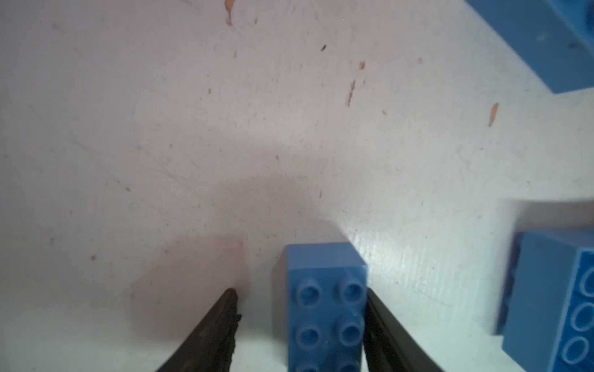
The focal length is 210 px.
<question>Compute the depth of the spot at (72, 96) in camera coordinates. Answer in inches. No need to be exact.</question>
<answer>about 3 inches</answer>
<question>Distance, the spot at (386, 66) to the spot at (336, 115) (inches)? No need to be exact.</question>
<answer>about 1 inch</answer>
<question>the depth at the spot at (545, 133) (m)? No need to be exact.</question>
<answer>about 0.10 meters</answer>
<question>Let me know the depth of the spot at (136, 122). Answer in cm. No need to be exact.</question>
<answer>about 8 centimeters</answer>
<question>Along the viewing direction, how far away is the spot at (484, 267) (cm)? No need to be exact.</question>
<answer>about 11 centimeters</answer>
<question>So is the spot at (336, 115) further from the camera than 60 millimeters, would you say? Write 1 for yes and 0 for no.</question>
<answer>1</answer>
